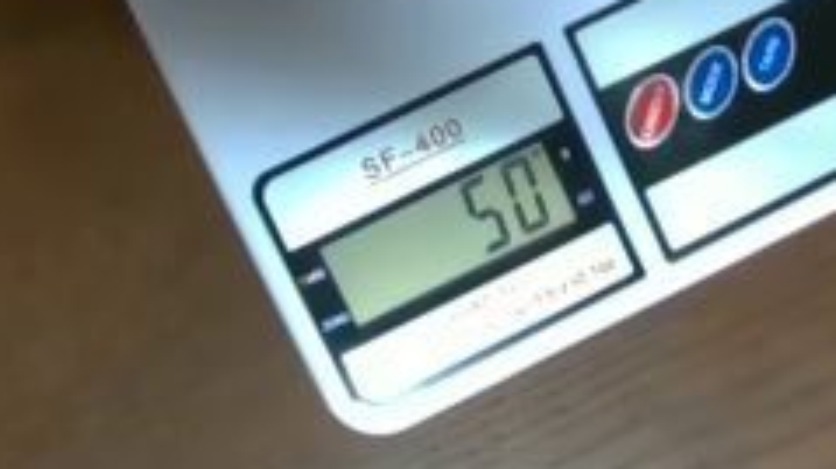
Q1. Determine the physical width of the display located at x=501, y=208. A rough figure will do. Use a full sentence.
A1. The true width of the display located at x=501, y=208 is 2 centimeters.

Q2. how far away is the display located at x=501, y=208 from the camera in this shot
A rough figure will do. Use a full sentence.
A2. The depth at the display located at x=501, y=208 is 24 centimeters.

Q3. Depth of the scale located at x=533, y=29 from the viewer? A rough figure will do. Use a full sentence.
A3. The depth of the scale located at x=533, y=29 is 24 centimeters.

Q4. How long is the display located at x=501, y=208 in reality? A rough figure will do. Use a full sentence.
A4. The estimate for the length of the display located at x=501, y=208 is 5 centimeters.

